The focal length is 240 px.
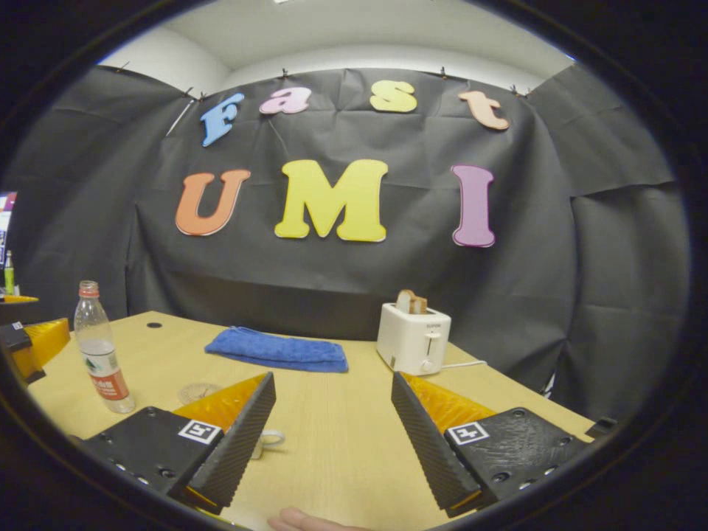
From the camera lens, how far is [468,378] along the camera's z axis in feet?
1.48

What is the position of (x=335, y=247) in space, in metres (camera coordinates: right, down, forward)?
(-0.055, -0.063, 0.716)

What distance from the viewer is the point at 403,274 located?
0.70m

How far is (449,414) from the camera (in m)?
0.09

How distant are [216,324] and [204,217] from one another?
452 mm

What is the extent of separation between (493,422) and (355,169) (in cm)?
80.4

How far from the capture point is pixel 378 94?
780mm

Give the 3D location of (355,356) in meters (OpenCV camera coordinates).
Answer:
(0.008, 0.281, 0.599)

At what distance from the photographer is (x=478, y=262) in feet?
2.19

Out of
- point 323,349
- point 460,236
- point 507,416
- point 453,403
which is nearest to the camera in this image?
point 507,416

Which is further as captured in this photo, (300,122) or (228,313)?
(300,122)

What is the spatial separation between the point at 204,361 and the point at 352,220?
60.9cm

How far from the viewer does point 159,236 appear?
0.71 metres

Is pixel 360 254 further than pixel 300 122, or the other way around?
pixel 300 122

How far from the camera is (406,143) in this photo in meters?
0.74

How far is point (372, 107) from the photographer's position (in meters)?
0.78

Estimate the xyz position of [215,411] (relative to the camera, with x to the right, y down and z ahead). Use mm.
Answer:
(-67, 82, 80)

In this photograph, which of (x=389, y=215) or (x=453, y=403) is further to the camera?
(x=389, y=215)

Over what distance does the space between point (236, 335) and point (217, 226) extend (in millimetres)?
443

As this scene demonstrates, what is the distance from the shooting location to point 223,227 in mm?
725

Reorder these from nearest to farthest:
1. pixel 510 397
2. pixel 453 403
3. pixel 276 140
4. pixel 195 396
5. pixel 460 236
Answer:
pixel 453 403, pixel 195 396, pixel 510 397, pixel 460 236, pixel 276 140

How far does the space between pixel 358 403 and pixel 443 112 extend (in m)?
1.14

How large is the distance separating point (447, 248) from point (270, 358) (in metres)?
0.60
